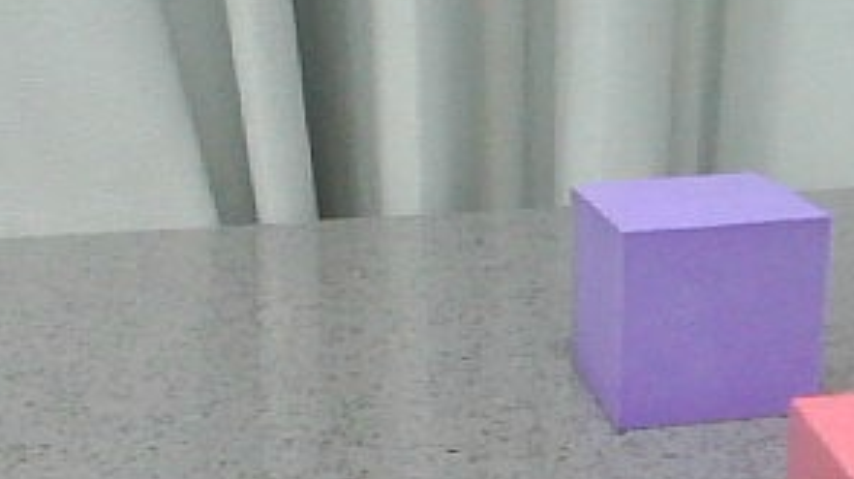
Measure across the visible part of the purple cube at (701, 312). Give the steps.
Real size ≈ 7.6 cm
Edge pixels: (701, 178), (701, 419)
Apparent size = 419 − 178 = 241 px
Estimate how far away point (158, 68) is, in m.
0.63
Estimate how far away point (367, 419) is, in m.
0.43
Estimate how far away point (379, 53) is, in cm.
64.9
